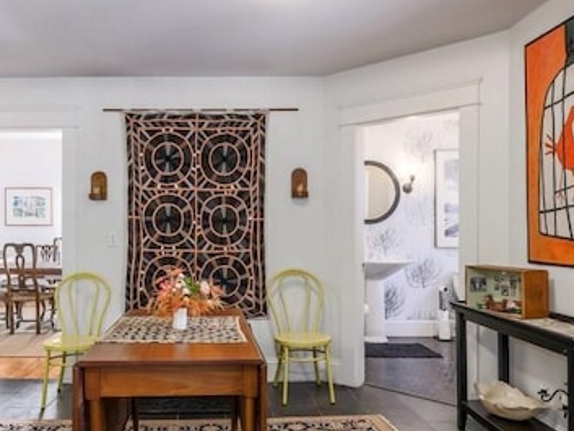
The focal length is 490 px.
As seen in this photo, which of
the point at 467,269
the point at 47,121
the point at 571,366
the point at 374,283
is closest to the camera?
the point at 571,366

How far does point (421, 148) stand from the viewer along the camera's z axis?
564 cm

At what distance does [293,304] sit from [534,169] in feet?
6.11

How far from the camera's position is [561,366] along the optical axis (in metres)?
2.67

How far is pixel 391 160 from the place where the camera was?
5614 millimetres

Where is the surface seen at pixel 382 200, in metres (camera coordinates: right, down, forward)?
(1.00, -0.15, 5.57)

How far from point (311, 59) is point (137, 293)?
2131 millimetres

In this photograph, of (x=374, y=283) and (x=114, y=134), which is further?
(x=374, y=283)

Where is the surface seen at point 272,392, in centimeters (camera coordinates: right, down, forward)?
(-12, 129, 356)

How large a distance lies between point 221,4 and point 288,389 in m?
2.60

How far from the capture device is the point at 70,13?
2.62 m

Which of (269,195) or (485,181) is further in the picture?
(269,195)

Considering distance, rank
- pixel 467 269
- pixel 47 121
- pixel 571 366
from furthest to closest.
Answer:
pixel 47 121
pixel 467 269
pixel 571 366

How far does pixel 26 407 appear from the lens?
10.0 feet

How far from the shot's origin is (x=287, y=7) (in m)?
2.72

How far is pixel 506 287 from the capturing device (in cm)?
281

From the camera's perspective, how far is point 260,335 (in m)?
3.82

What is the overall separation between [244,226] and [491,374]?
1.91 m

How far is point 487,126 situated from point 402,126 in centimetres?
239

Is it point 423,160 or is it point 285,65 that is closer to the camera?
point 285,65

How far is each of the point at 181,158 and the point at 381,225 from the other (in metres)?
2.65

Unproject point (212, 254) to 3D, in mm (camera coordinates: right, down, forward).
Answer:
(-590, 305, 3762)

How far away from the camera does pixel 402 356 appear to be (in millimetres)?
4635
